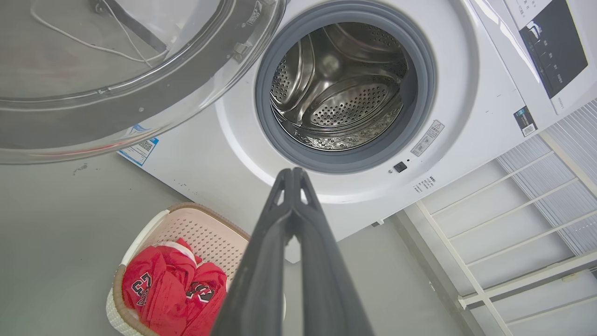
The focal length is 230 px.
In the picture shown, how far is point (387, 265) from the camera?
1283 millimetres

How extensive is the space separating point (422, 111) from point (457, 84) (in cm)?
7.2

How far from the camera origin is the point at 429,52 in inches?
15.23

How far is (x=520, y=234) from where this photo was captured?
4.765 ft

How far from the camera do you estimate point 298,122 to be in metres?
0.898

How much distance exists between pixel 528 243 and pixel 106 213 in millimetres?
2176

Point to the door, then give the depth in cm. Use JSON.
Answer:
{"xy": [117, 79], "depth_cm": 24.4}

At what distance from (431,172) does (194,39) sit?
504mm

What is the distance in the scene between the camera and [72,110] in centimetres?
22.5

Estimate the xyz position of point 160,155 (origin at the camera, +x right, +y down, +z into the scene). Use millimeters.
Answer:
(-321, -14, 540)

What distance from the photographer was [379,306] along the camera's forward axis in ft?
3.285

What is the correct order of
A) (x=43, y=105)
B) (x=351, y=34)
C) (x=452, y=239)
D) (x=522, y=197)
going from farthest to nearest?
(x=452, y=239)
(x=522, y=197)
(x=351, y=34)
(x=43, y=105)

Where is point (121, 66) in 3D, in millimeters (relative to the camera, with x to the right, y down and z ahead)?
(-183, -99, 236)

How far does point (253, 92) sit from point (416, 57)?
0.304 meters

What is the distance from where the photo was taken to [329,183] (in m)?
0.565

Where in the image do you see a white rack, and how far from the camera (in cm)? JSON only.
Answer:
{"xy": [522, 205], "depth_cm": 144.5}

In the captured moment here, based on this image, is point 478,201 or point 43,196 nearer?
point 43,196

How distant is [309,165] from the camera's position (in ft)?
1.765
